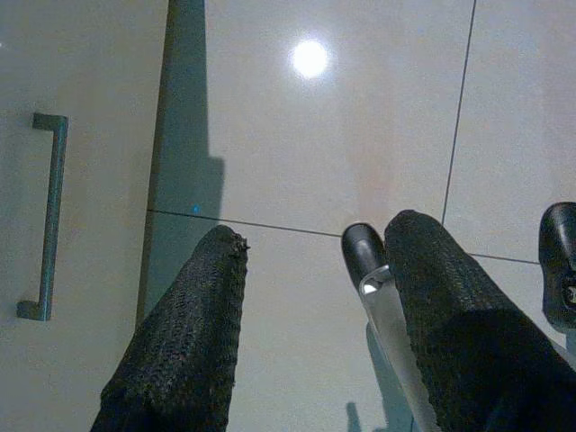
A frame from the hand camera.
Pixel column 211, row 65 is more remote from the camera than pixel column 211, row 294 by 557 mm.
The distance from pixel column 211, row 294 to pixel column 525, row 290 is 680 mm.
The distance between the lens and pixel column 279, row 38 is 617 mm.
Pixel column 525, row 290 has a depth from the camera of 607 mm.
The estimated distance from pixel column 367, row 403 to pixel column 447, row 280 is 640 mm.
